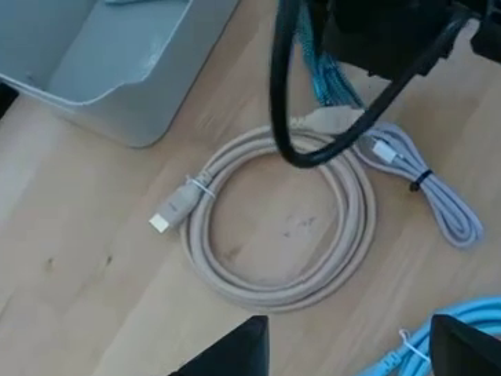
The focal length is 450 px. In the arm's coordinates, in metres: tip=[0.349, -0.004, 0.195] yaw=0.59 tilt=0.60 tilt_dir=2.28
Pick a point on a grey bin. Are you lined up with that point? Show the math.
Grey bin: at (102, 59)
Where the gripper would land if lowered straight down: (345, 352)
Error right in the image ≈ -0.206 m
Error up in the image ≈ 0.248 m
Image right, in the arm's axes = (cos(yaw), sin(yaw)) = (cos(0.59), sin(0.59)) = (0.831, 0.556)
Image up, in the arm's axes = (-sin(yaw), cos(yaw)) = (-0.556, 0.831)
Move = error right × image right + error up × image up = -0.206 × (0.831, 0.556) + 0.248 × (-0.556, 0.831) = (-0.309, 0.092) m
New position = tip + move = (0.349, -0.004) + (-0.309, 0.092) = (0.040, 0.088) m
Length of the move = √((-0.309)² + 0.092²) = 0.322 m
Lined up (within 0.02 m)? 0.322 ≥ 0.02, so no
